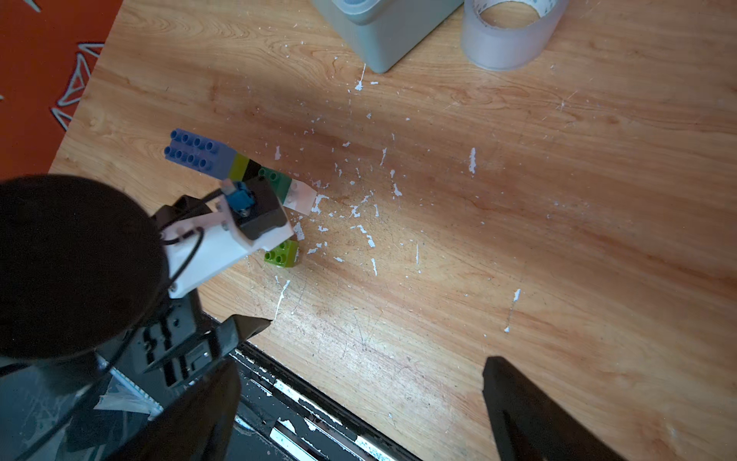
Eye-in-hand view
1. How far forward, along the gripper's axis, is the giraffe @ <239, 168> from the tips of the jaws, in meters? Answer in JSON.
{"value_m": 0.202}
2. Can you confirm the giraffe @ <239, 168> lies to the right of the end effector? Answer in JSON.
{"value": false}
